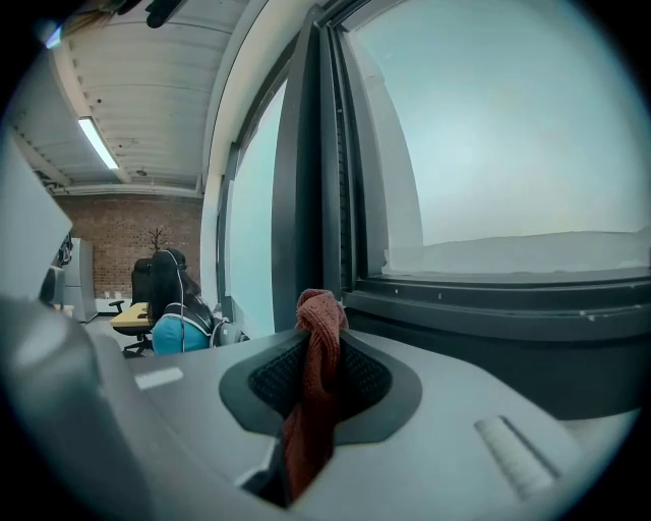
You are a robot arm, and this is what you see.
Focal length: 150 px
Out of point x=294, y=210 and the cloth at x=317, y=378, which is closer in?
The cloth at x=317, y=378.
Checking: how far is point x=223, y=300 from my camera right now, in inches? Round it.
Around 60in.
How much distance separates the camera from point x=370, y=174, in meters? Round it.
Around 0.19m.
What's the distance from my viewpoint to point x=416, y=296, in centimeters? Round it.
Around 12cm.
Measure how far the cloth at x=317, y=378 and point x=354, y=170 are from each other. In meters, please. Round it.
Around 0.21m.
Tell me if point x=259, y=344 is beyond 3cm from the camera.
Yes.
